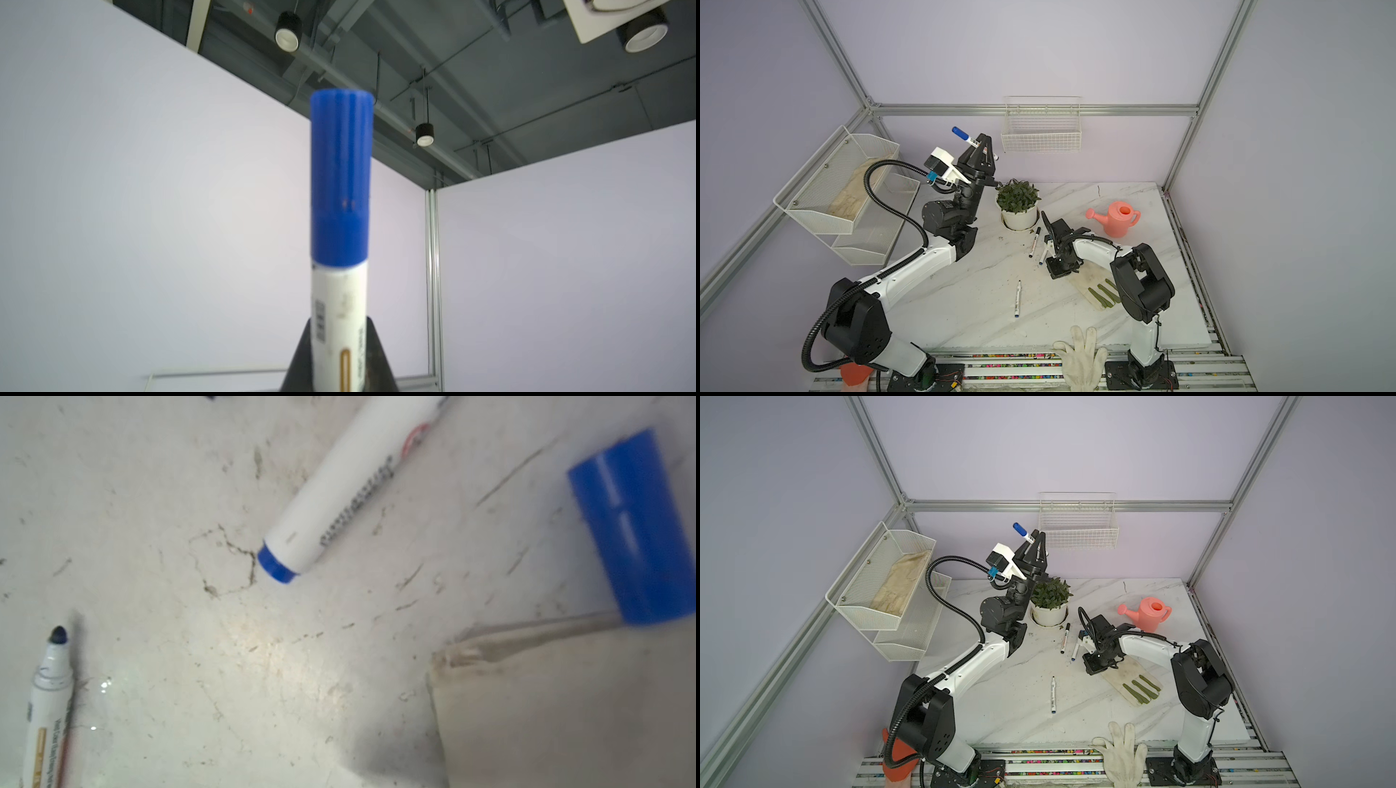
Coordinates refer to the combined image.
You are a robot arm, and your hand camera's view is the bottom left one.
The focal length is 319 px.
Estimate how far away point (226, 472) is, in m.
0.094
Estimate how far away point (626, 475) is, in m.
0.061
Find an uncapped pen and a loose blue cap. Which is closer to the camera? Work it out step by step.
Uncapped pen: pixel (44, 742), depth ≈ 14.2 cm
Loose blue cap: pixel (635, 526), depth ≈ 6.3 cm
Depths: 6.3 < 14.2
Answer: loose blue cap
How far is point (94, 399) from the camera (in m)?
0.100
